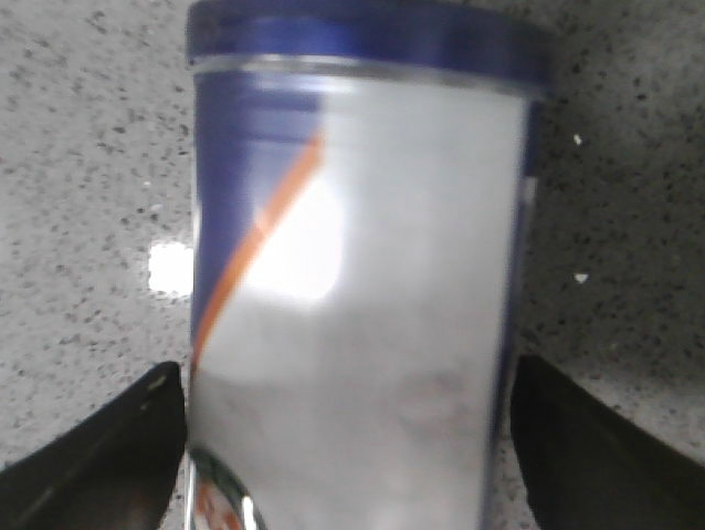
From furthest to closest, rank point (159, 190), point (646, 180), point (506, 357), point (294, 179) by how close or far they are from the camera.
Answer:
point (159, 190)
point (646, 180)
point (506, 357)
point (294, 179)

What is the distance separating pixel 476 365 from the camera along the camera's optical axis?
0.341ft

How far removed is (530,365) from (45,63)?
16.9 centimetres

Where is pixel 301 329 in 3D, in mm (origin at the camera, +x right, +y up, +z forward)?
(-9, -11, 94)

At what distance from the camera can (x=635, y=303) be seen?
15.7 centimetres

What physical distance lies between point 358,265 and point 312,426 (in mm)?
30

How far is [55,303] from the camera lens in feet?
0.613

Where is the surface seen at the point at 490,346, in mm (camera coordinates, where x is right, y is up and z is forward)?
(26, -16, 105)

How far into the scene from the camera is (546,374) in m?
0.105

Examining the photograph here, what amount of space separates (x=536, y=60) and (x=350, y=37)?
7.9 cm

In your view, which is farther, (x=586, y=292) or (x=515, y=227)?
(x=586, y=292)

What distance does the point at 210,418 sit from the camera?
4.14 inches

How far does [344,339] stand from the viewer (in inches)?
3.70

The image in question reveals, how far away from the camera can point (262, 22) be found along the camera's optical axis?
0.282ft

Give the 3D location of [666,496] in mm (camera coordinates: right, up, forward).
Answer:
(38, -28, 68)

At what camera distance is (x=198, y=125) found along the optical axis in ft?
0.330

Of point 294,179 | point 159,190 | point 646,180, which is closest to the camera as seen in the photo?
point 294,179

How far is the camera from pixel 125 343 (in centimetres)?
18.5

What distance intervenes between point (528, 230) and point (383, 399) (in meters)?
0.082

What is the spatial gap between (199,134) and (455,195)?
4.8 cm

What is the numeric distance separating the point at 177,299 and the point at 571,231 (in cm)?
12.4

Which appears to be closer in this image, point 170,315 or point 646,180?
point 646,180

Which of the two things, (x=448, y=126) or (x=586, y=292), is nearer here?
(x=448, y=126)
